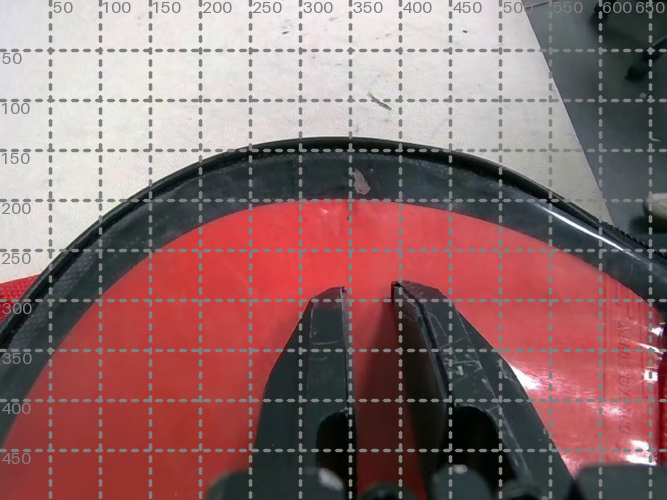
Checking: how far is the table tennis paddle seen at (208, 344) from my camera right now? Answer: approx. 104 mm
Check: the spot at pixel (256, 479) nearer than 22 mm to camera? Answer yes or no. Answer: no
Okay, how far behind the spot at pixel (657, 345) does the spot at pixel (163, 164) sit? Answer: approx. 49 mm
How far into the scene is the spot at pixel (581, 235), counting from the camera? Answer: approx. 115 mm
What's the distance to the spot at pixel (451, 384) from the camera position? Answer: approx. 64 mm
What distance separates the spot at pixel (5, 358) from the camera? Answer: approx. 103 mm
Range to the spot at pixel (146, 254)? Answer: approx. 117 mm
